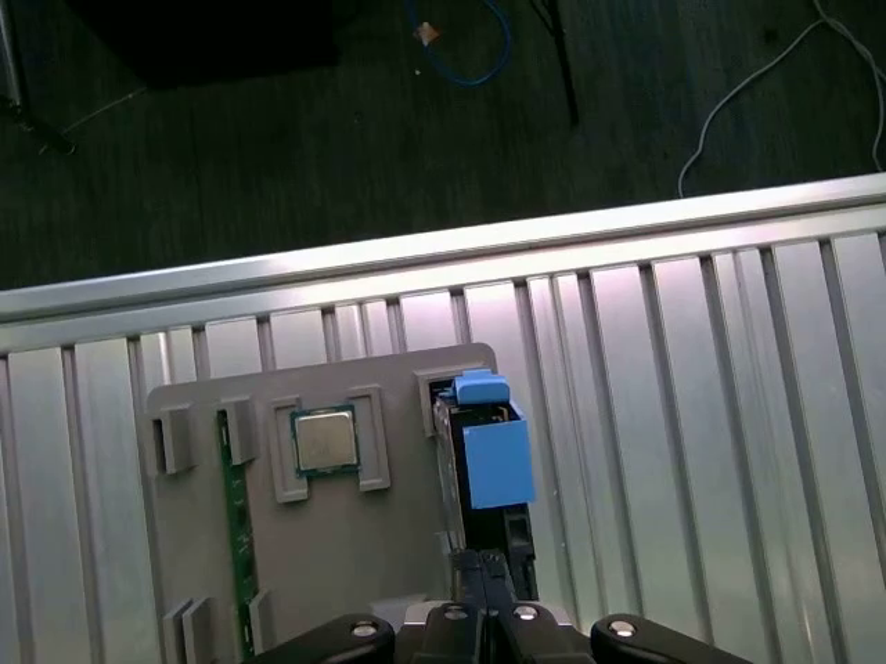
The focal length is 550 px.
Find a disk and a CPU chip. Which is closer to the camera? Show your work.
Disk: pixel (494, 462), depth ≈ 17.3 cm
CPU chip: pixel (327, 440), depth ≈ 30.7 cm
Comparison: 17.3 < 30.7
Closer: disk
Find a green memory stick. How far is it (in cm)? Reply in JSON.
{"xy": [234, 541], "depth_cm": 29.2}
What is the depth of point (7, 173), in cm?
113.9
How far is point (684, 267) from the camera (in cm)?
34.3
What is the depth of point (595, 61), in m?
1.219
